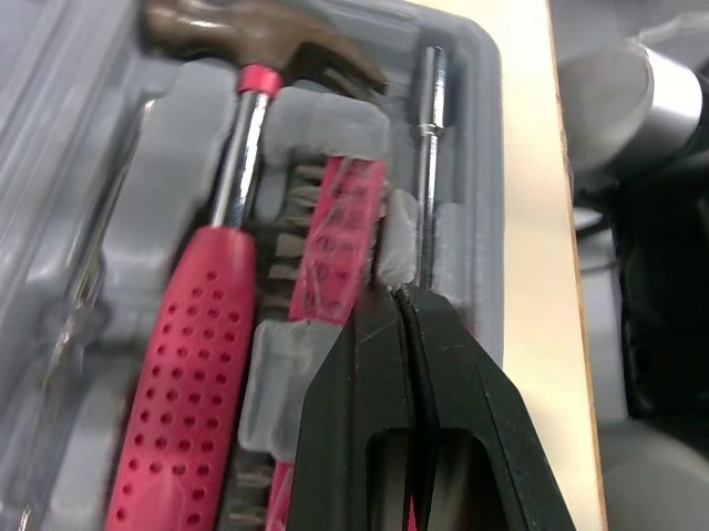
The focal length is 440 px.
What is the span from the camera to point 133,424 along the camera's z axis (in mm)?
91

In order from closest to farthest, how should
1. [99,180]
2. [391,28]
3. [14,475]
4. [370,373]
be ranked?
[370,373]
[14,475]
[99,180]
[391,28]

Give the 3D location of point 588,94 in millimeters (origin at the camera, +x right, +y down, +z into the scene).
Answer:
(143, -105, 265)

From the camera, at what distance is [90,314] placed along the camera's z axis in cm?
10.0

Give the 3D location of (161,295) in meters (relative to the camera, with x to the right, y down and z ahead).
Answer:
(-0.047, 0.008, 0.104)

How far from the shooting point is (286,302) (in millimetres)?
107

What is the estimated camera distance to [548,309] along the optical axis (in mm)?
136

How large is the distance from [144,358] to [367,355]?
0.061m

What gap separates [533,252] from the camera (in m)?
0.142

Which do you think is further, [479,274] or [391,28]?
[391,28]

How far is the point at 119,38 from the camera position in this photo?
12.0 cm

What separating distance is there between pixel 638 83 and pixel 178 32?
0.805 ft

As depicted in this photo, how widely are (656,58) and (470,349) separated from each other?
26.5 centimetres

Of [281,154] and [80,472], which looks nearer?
[80,472]

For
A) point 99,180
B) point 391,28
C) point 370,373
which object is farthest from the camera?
point 391,28

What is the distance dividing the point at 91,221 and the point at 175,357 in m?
0.040

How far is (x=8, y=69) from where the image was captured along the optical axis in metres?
0.111

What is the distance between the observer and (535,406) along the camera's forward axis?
12.5 cm

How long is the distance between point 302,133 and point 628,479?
20.2cm

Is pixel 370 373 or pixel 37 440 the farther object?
pixel 37 440

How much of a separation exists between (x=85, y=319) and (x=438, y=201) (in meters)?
0.095

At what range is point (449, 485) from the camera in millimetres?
60

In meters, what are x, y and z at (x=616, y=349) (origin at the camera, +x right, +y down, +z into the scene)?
(0.139, 0.045, 0.230)
